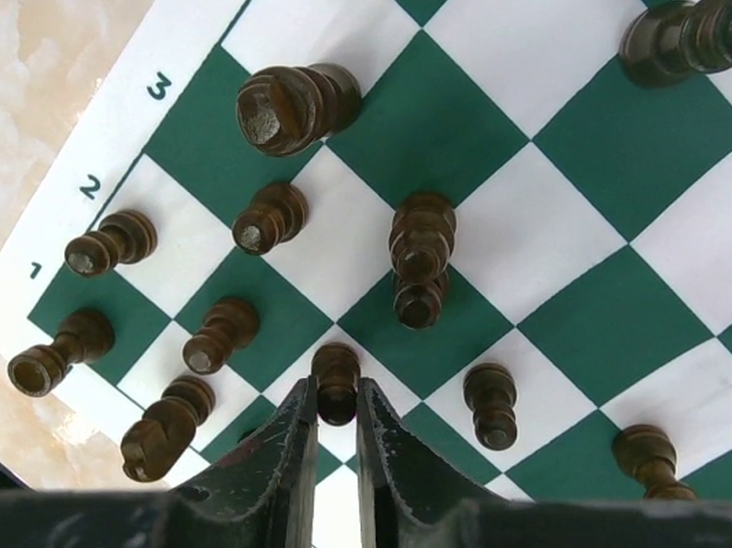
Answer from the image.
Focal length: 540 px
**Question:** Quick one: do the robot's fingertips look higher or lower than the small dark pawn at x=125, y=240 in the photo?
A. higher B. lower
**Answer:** B

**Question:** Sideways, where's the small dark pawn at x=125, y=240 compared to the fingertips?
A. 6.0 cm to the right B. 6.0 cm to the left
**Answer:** B

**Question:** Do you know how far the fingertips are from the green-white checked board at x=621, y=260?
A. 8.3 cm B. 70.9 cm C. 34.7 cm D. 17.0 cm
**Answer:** A

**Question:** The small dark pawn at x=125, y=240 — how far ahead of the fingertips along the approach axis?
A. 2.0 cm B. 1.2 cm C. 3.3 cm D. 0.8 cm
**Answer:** C

